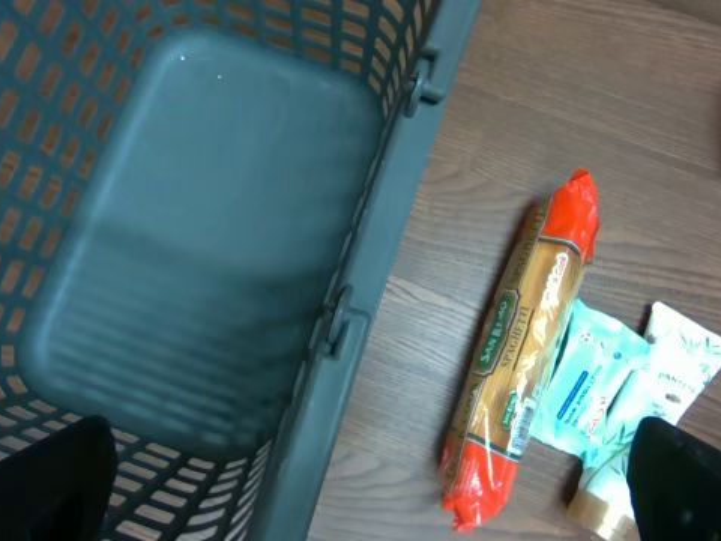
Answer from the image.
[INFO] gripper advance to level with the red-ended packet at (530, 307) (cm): 28
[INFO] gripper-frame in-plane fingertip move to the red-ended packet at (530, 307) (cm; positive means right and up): (14, -13)
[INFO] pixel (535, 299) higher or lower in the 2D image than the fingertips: higher
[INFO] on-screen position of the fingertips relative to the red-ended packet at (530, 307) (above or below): below
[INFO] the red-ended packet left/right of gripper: right
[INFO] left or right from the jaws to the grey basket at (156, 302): left
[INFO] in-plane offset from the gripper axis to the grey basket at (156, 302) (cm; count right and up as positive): (-18, -14)
